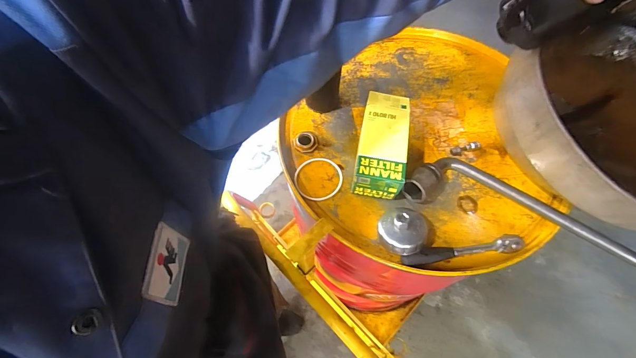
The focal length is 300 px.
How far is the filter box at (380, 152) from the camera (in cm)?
54.8
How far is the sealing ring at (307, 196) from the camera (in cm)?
55.8
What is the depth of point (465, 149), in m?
0.570
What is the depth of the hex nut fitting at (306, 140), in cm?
59.0
